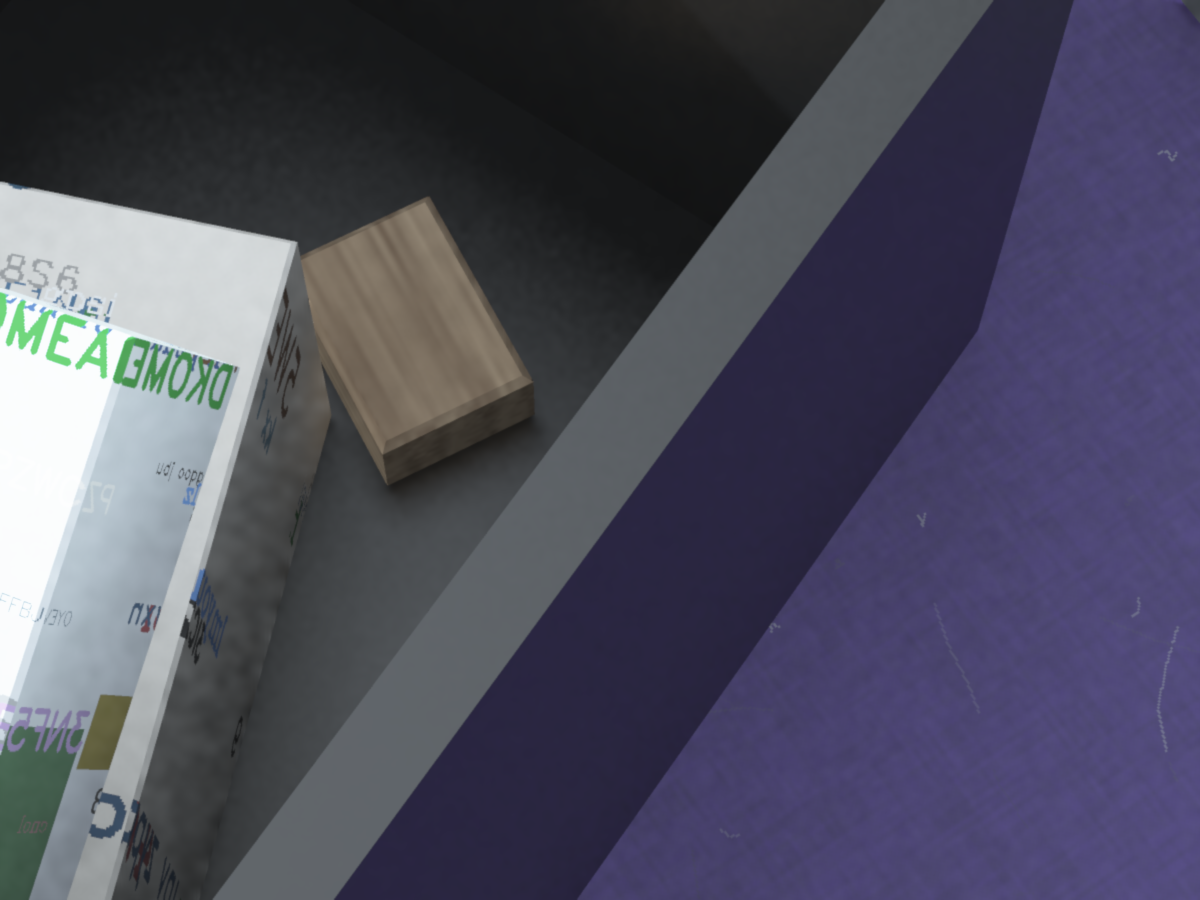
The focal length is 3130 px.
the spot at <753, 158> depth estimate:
55 centimetres
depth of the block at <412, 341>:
55 centimetres
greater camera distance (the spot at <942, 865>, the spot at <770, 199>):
the spot at <942, 865>
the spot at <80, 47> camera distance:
60 centimetres
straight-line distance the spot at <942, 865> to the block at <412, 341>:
13 centimetres
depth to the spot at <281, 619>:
55 centimetres
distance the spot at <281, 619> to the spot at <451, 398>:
5 centimetres
